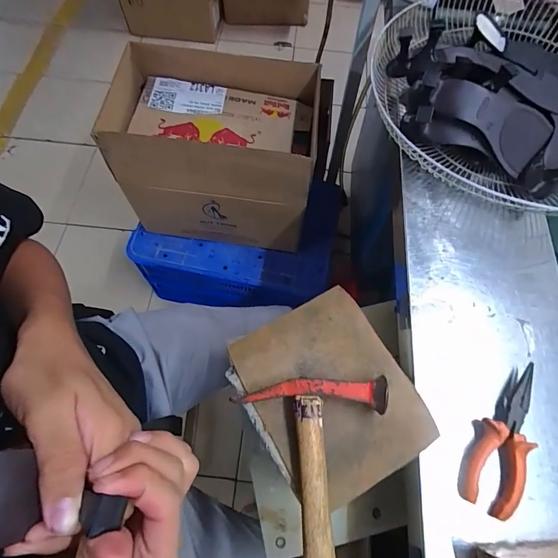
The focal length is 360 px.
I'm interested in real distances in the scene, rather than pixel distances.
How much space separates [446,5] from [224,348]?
2.356 ft

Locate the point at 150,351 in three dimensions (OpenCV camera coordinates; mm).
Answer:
(-191, 107, 528)

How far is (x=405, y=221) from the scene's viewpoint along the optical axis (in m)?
0.494

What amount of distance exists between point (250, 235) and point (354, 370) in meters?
0.667

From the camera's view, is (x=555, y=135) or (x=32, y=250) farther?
(x=555, y=135)

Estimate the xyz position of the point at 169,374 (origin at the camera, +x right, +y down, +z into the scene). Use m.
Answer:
(-0.162, 0.142, 0.527)

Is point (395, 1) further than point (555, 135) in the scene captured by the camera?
Yes

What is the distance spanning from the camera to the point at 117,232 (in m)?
1.400

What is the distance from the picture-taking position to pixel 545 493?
0.358 m

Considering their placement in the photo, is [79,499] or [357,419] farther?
[357,419]

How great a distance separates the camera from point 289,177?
2.412ft

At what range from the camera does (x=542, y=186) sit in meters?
0.462

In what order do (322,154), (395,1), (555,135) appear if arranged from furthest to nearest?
(322,154)
(395,1)
(555,135)

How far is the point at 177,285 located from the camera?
3.686 ft

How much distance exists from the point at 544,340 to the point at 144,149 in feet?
2.509

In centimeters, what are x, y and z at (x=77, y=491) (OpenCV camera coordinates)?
(-10.5, 11.1, 18.6)

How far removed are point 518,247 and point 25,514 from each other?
22.78 inches

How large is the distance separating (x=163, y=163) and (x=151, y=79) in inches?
10.85

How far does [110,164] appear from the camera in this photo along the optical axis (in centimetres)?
79.5

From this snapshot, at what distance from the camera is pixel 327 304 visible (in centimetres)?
40.4

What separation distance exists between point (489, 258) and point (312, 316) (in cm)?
26.0

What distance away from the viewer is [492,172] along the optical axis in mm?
518

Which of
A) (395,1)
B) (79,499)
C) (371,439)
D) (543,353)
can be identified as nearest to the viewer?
(79,499)
